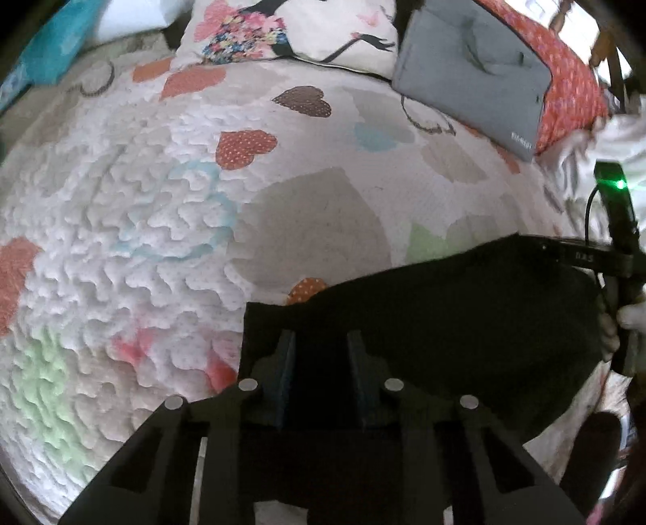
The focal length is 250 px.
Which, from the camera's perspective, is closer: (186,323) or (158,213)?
(186,323)

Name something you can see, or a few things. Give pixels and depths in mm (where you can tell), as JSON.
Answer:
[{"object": "red patterned cushion", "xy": [573, 84]}, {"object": "heart-patterned bedspread", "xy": [161, 225], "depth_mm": 143}, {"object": "grey laptop sleeve", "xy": [477, 68]}, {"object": "printed pillow", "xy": [298, 32]}]

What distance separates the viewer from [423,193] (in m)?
0.219

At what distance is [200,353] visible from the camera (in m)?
0.114

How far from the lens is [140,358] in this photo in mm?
102

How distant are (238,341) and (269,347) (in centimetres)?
1.7

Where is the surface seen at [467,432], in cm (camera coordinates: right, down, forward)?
(4.3, 4.7, 5.2)

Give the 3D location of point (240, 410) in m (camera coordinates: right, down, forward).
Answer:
(-0.025, 0.042, 0.065)

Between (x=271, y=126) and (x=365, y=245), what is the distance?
6.14 inches

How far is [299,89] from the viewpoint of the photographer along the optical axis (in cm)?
25.6

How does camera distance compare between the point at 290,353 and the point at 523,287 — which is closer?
the point at 290,353

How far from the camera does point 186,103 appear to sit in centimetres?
20.2

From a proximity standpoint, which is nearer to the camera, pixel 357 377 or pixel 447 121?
pixel 357 377

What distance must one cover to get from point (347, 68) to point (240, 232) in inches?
13.89

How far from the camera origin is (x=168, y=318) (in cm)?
11.8

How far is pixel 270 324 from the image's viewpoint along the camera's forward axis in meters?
0.131

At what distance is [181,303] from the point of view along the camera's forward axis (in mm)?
125

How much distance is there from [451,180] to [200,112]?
0.289 metres
